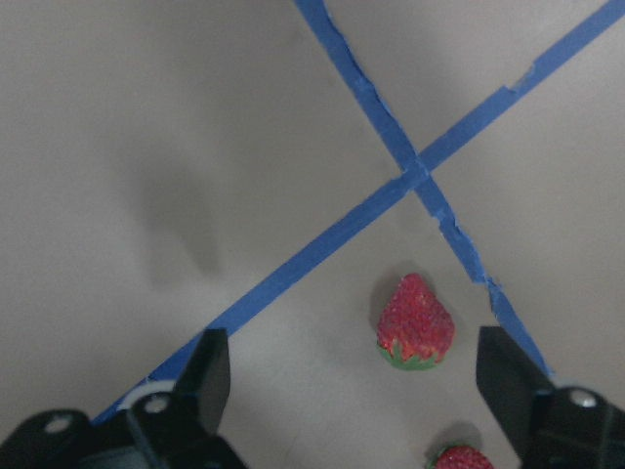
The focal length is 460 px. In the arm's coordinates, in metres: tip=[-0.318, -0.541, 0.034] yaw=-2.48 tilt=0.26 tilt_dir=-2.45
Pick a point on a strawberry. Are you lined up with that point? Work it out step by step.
Strawberry: at (415, 326)
Where the gripper would land: (326, 308)
Gap right in the image ≈ 0.029 m
Gap up in the image ≈ -0.001 m
Image right, in the arm's axes = (cos(yaw), sin(yaw)) = (cos(-2.48), sin(-2.48)) = (-0.789, -0.614)
Image up, in the arm's axes = (-sin(yaw), cos(yaw)) = (0.614, -0.789)
Move = gap right × image right + gap up × image up = 0.029 × (-0.789, -0.614) + (-0.001) × (0.614, -0.789) = (-0.023, -0.017) m
New position = tip + move = (-0.318, -0.541) + (-0.023, -0.017) = (-0.341, -0.558) m
Distance to move = √((-0.023)² + (-0.017)²) = 0.029 m
Lined up (within 0.02 m)? 0.029 ≥ 0.02, so no
